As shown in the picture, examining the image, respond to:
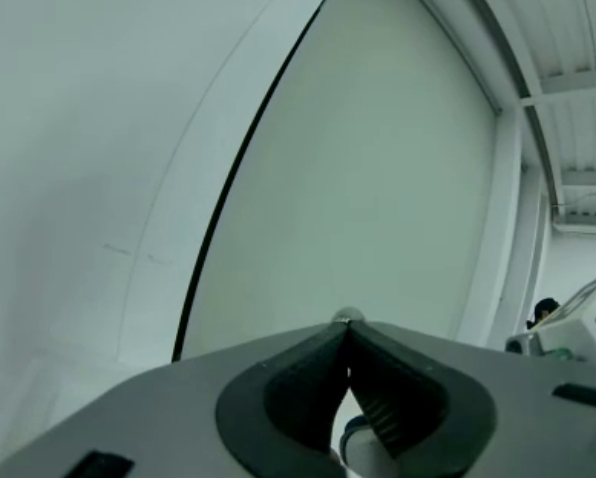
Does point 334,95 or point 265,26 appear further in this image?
point 334,95

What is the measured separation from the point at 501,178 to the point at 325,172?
134.0cm

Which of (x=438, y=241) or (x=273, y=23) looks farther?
(x=438, y=241)

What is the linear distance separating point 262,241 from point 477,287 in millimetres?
1325

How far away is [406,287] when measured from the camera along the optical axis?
0.842 m

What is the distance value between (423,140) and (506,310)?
6.278 ft

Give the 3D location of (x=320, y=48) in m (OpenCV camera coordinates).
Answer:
(0.043, -0.558, 0.550)

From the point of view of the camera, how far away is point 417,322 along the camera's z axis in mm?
914

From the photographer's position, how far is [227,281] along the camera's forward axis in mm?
547

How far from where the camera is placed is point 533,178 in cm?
148.4

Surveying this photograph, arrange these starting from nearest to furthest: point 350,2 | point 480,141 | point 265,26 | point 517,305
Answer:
point 265,26, point 350,2, point 480,141, point 517,305

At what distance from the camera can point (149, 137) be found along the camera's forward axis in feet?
1.058

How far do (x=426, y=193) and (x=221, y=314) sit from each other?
33.06 inches

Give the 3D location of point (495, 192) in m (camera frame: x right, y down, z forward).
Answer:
(1.260, -0.287, 1.126)

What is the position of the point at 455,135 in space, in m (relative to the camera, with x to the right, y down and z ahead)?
(0.764, -0.512, 0.896)

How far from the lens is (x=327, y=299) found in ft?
2.211

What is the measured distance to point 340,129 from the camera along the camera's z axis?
618 mm

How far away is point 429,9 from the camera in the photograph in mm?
709

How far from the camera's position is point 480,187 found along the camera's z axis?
107.2 cm

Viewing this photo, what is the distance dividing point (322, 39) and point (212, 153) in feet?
1.729

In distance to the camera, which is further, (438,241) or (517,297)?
(517,297)

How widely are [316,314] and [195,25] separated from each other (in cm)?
73.3

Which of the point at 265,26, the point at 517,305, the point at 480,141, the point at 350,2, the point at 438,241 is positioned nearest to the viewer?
the point at 265,26
